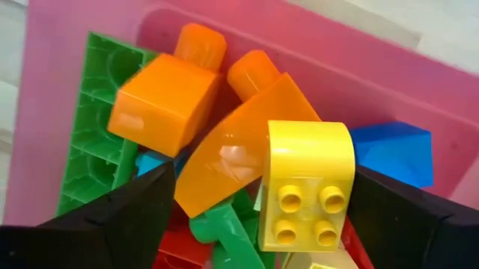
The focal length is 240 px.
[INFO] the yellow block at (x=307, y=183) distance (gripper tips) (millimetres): 23
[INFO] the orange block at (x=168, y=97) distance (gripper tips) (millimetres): 53
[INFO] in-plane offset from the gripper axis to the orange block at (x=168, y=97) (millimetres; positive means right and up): [-40, 34]
